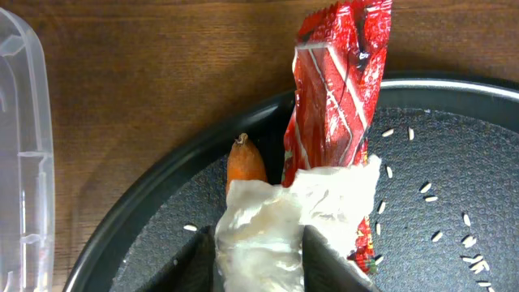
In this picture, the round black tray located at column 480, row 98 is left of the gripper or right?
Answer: right
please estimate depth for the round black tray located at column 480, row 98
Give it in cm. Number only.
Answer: 13
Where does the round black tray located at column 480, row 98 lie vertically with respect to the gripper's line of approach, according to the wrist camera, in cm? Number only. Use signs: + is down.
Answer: -4
